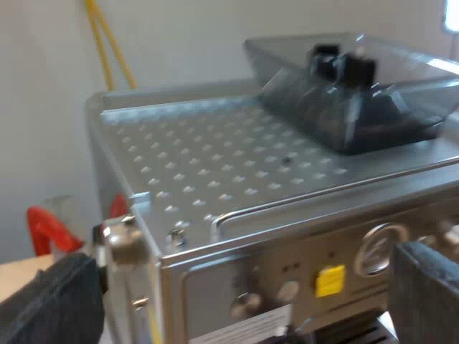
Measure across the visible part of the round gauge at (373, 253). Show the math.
Actual span ≈ 4.3 cm
Edge pixels: (358, 275), (395, 224)
Span in pixels = √((395 - 358)² + (275 - 224)²) = 63 px
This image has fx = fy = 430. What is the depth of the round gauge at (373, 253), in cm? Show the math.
Distance from the camera = focal length · actual span / span in pixels = 430 · 4.3 / 63 = 29.3 cm
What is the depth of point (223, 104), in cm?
41.6
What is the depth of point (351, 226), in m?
0.272
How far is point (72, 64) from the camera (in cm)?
68.5
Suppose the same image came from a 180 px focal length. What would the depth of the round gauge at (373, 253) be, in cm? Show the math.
Distance from the camera = focal length · actual span / span in pixels = 180 · 4.3 / 63 = 12.3 cm
